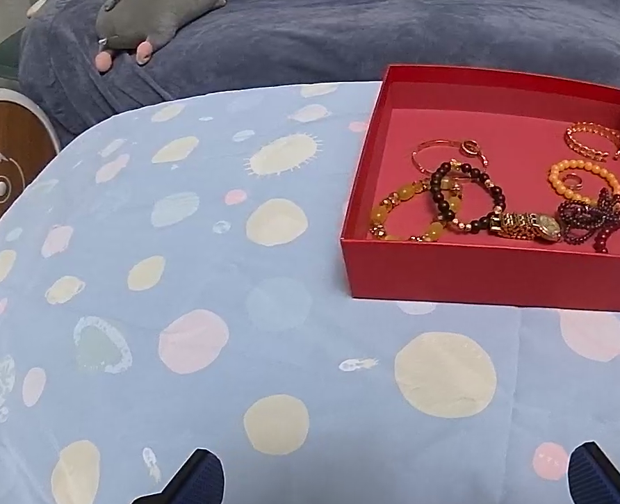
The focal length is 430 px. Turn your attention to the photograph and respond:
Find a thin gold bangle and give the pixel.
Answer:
[447, 151]

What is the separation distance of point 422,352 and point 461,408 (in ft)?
0.13

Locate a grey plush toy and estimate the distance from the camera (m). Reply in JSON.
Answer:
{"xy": [162, 5], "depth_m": 0.945}

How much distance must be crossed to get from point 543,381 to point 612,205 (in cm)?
15.7

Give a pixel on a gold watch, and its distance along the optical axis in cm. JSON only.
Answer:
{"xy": [531, 225], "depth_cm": 25.1}

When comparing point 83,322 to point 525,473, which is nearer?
point 525,473

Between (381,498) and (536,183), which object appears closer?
(381,498)

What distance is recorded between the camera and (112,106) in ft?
3.24

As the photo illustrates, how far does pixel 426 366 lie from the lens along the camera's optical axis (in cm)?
21.2

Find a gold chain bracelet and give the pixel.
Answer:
(593, 140)

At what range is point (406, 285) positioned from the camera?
0.23 metres

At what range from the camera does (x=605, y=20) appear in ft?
2.48

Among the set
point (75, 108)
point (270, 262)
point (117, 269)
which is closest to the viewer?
point (270, 262)

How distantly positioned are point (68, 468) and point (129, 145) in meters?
0.38

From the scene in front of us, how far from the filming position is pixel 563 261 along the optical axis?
0.19 metres

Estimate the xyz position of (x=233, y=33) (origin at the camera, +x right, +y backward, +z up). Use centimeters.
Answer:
(-19.9, -90.8, 51.6)

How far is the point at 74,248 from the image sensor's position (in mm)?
360

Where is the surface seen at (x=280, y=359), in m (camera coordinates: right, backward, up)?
(-0.017, -0.233, -0.059)

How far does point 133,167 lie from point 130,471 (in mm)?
329

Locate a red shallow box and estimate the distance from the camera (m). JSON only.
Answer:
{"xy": [538, 288], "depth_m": 0.210}

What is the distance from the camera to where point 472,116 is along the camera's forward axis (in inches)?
14.93

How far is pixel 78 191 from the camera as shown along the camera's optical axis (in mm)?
437
